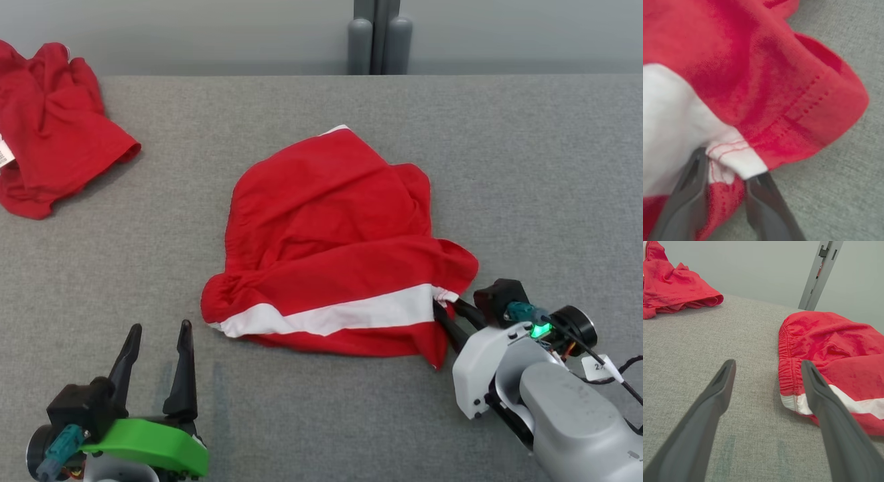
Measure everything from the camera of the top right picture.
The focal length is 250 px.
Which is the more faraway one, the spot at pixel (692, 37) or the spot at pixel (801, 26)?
The spot at pixel (801, 26)
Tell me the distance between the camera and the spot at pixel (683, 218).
6.4 centimeters
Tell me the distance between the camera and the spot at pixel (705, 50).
9.1 centimeters
